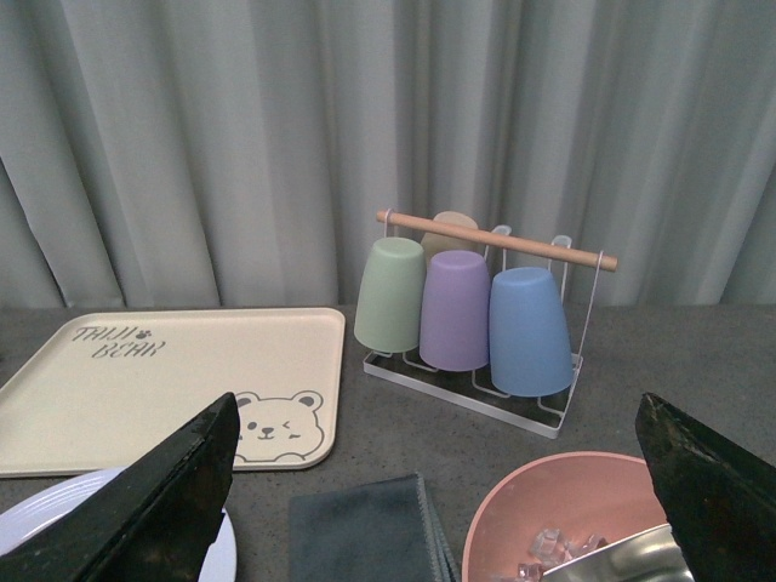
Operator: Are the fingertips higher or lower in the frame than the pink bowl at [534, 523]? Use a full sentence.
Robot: The fingertips are higher in the frame.
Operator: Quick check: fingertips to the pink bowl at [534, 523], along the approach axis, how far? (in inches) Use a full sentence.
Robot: Projected onto the approach axis, the distance from the fingertips to the pink bowl at [534, 523] comes to 5.6 in.
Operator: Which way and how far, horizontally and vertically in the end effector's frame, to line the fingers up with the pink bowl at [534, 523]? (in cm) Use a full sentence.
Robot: To line the gripper up with the pink bowl at [534, 523] in its own frame, it should move 9.6 cm to the right and 24.6 cm down.
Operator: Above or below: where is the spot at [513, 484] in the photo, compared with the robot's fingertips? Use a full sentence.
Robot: The spot at [513, 484] appears below the robot's fingertips in the photo.
